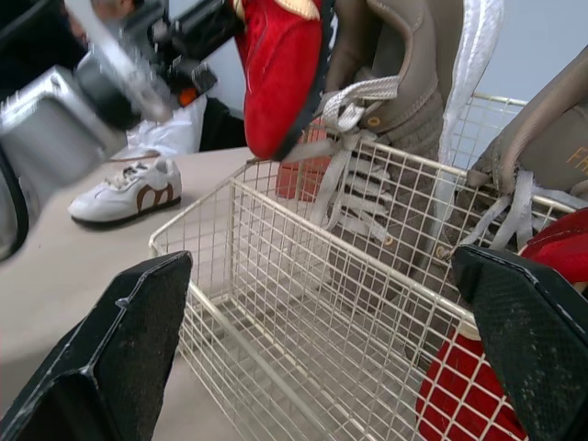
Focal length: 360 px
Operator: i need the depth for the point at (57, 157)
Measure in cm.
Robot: Approximately 19.7 cm.
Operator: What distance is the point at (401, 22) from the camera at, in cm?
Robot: Roughly 20.5 cm from the viewpoint.
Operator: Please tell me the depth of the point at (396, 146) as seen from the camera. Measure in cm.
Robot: Somewhere near 23.7 cm.
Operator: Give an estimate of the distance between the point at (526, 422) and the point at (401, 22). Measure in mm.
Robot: Just about 206 mm.
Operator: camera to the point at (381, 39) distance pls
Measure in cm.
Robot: Maybe 23.5 cm.
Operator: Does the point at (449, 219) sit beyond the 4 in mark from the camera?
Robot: Yes
